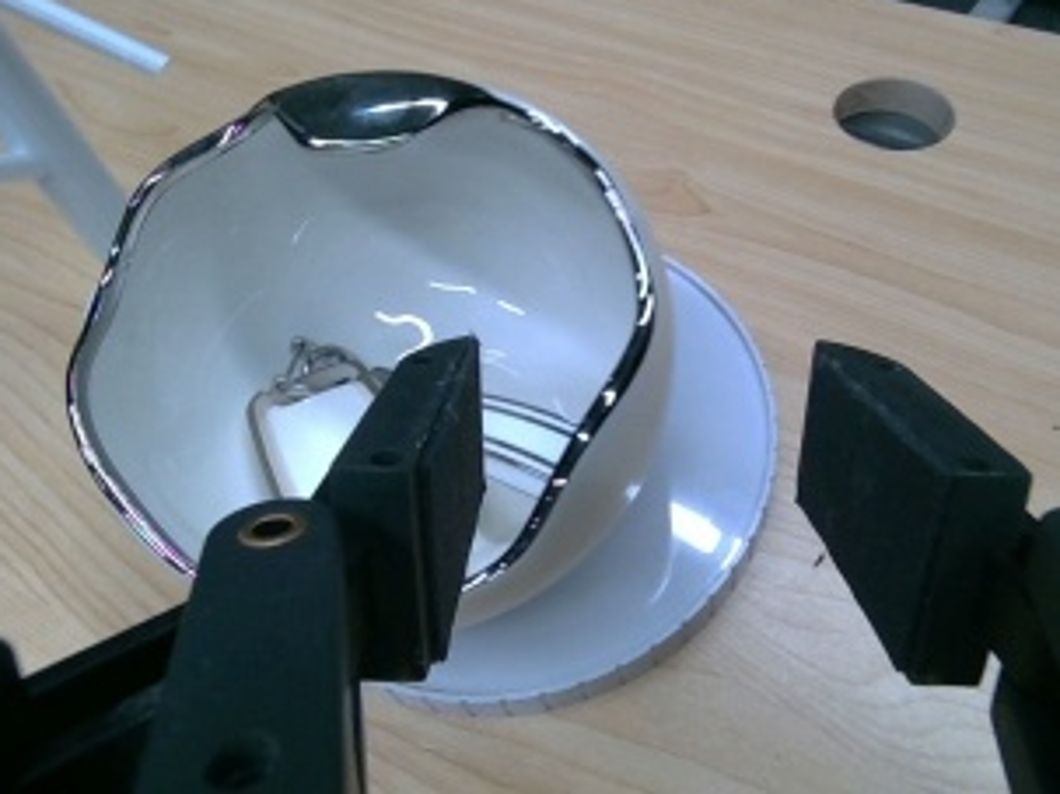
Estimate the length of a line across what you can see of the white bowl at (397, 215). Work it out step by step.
True span ≈ 13.3 cm
Edge pixels: (104, 282), (663, 394)
Span in pixels = √((663 - 104)² + (394 - 282)²) = 570 px
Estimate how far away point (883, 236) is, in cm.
28.4
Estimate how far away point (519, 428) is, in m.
0.200
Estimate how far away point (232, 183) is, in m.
0.188
